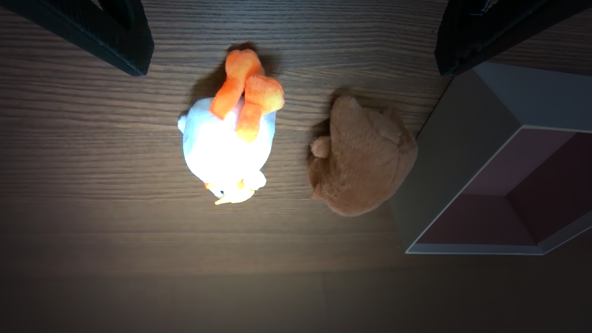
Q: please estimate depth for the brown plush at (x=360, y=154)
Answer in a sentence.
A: From the lens, the brown plush at (x=360, y=154) is about 9.9 inches away.
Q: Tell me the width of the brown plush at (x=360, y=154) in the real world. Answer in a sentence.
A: To grasp the brown plush at (x=360, y=154), the gripper must open about 3.5 inches.
